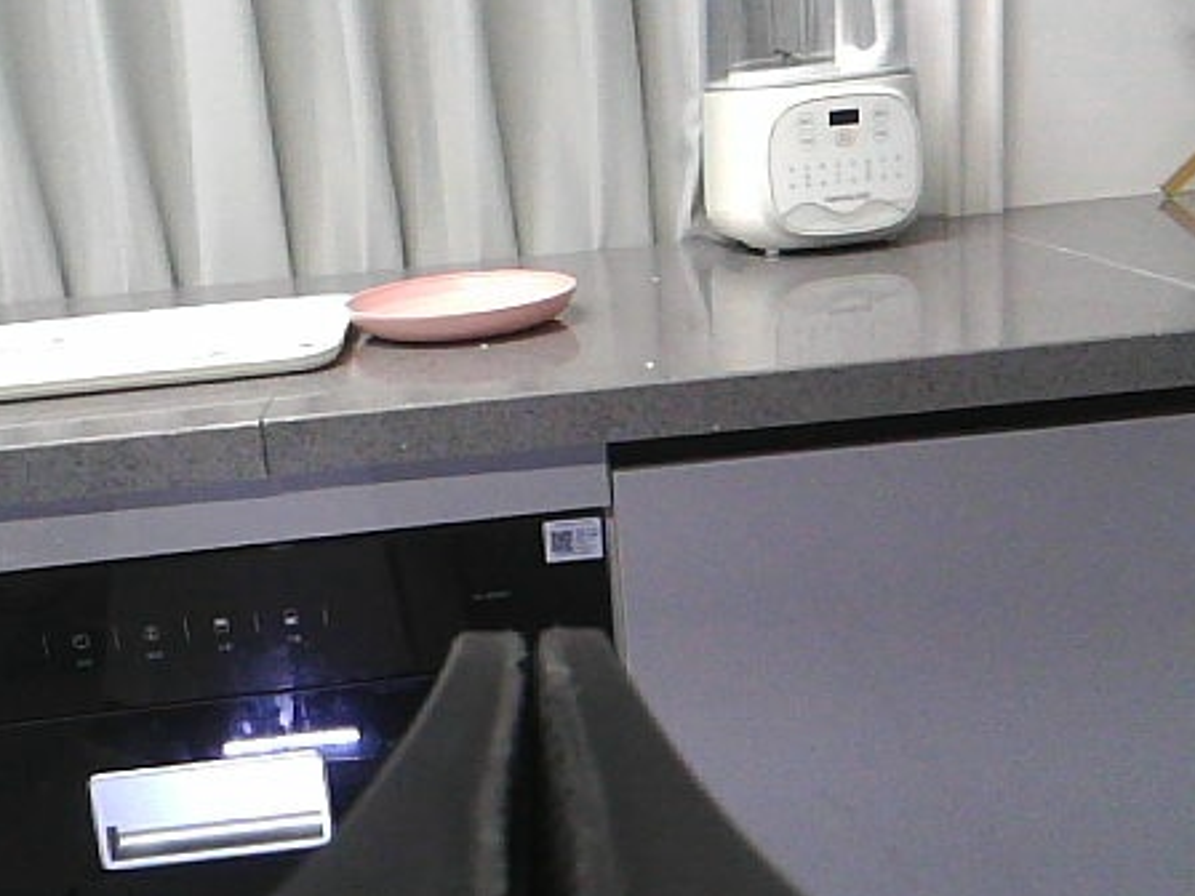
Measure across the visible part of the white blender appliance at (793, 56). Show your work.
Physical size ~ 20.0 cm
Endpoints: (708, 63), (905, 49)
Size in the image = sqrt((905 - 708)**2 + (63 - 49)**2) = 197 px
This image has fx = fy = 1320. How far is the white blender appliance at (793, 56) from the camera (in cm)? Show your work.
Depth = focal length * physical size / size in the image = 1320 * 20.0 / 197 = 134.0 cm
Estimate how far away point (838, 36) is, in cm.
130.2
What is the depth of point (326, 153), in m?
1.463
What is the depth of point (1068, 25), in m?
1.454
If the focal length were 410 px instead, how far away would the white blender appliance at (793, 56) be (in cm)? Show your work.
Depth = focal length * physical size / size in the image = 410 * 20.0 / 197 = 41.6 cm
